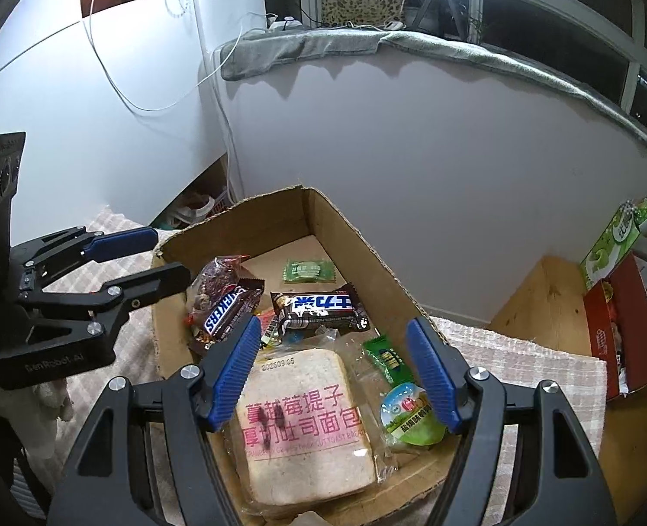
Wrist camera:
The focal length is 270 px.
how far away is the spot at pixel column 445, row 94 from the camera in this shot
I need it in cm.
The spot at pixel column 445, row 94 sits about 39.3cm away.
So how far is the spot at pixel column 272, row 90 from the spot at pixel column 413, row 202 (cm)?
Straight line: 43.6cm.
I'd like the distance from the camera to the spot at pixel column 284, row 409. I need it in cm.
Looks like 14.5cm.
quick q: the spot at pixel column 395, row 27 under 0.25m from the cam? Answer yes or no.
No
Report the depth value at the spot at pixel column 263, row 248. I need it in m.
Maybe 0.276m.
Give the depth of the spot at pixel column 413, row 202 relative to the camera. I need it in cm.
61.4cm from the camera.
